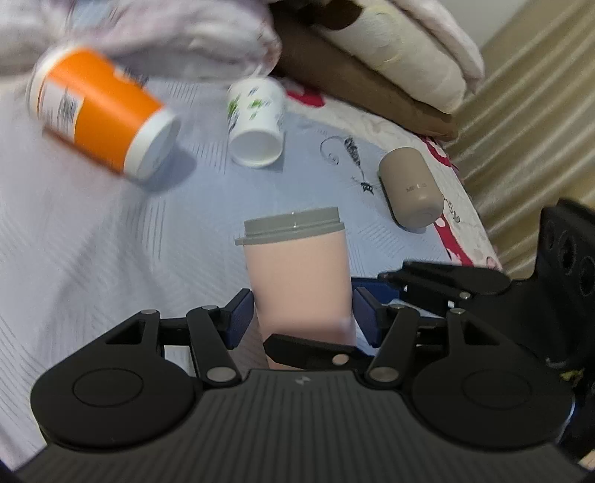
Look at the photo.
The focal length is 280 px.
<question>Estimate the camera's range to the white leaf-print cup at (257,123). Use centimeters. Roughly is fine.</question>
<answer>roughly 24 centimeters</answer>
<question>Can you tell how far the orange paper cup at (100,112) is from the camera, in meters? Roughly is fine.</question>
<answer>roughly 0.15 meters</answer>
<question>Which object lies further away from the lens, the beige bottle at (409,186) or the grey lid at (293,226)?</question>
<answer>the beige bottle</answer>
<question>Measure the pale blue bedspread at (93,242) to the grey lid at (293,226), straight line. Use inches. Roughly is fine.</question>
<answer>roughly 5 inches</answer>
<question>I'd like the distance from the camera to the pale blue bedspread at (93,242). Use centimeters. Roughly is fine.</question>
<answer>roughly 15 centimeters</answer>
